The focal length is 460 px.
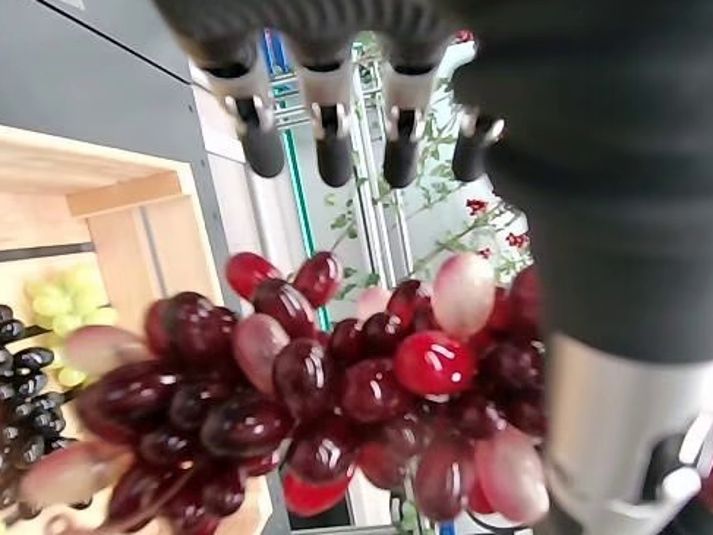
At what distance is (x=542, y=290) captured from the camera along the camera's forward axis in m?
0.077

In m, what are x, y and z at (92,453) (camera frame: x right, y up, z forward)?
(-0.089, -0.063, 0.155)

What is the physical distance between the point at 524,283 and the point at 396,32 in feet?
0.243

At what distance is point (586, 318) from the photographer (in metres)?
0.071

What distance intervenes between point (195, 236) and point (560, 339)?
44.1cm

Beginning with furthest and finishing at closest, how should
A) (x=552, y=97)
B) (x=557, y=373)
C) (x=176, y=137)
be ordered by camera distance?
(x=176, y=137)
(x=557, y=373)
(x=552, y=97)

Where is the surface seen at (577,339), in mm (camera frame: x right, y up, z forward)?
(37, -12, 74)

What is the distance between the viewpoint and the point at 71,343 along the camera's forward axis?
15.8 cm

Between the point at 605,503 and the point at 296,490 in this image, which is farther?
the point at 296,490

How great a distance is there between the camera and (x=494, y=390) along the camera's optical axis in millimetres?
128

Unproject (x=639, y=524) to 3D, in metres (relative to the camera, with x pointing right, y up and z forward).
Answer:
(0.059, -0.054, 0.087)

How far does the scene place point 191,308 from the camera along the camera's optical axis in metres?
0.145

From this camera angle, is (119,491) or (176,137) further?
(176,137)

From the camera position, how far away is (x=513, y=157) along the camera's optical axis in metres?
0.068

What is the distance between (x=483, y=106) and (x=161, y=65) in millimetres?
762

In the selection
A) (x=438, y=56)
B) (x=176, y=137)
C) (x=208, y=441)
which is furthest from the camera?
(x=176, y=137)

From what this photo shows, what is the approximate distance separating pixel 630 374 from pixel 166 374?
129 mm

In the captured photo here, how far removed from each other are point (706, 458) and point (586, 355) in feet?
0.130

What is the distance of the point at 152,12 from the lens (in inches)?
28.60

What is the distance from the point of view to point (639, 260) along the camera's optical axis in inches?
2.36

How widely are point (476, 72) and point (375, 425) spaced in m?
0.101

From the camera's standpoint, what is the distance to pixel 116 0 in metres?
0.641

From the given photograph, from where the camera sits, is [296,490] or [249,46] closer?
[249,46]
